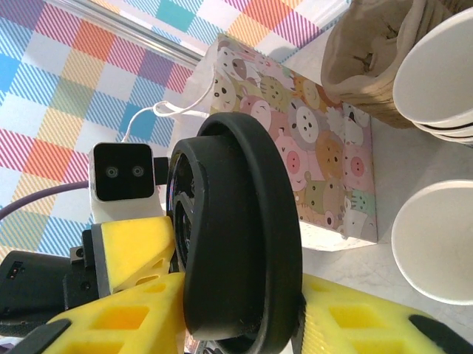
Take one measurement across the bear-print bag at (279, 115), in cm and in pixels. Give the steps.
True span: about 30.8 cm
Edges: (216, 41), (375, 227)
Span in the image = sqrt((375 - 216)^2 + (227 - 41)^2) = 245 px
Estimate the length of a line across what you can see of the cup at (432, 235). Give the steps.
True span: about 8.4 cm
Edges: (432, 185), (432, 298)
Span in the image = 298 - 185 = 113 px
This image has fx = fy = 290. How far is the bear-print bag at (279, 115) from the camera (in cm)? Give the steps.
Distance from the camera = focal length * true span / span in the image = 290 * 30.8 / 245 = 36.5 cm
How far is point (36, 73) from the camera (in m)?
0.725
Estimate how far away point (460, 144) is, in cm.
32.2
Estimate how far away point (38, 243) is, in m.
0.695
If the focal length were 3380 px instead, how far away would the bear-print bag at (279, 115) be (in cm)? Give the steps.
Distance from the camera = focal length * true span / span in the image = 3380 * 30.8 / 245 = 424.9 cm
